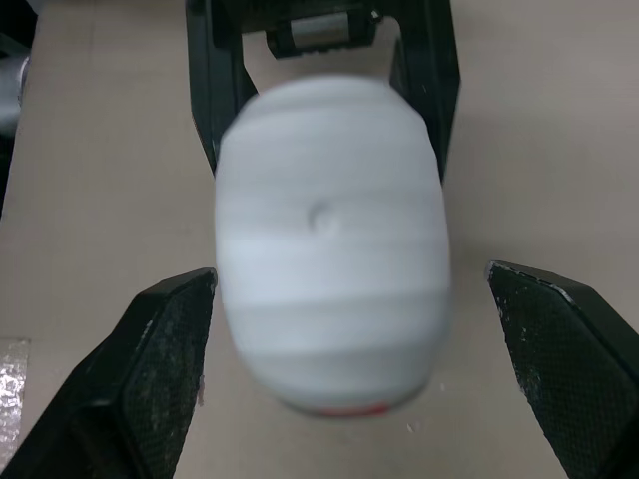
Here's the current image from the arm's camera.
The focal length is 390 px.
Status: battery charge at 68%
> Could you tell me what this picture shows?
A blurry, rounded white object sits close to the camera above a plain beige surface, with a dark bracket-like part behind it and black gripper fingers on either side.
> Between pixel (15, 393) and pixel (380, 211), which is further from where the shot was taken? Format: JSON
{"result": "pixel (15, 393)"}
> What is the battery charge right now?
The battery charge is at 68%.
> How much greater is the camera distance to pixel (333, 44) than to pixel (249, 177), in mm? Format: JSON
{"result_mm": 59}
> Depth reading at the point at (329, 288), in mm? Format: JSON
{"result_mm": 71}
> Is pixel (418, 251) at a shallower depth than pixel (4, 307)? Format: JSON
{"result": true}
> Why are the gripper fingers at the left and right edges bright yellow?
They aren't yellow; the gripper fingers are black.
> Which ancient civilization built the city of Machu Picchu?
Machu Picchu was built by the Inca.
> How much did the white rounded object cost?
I can't tell its price from the photo.
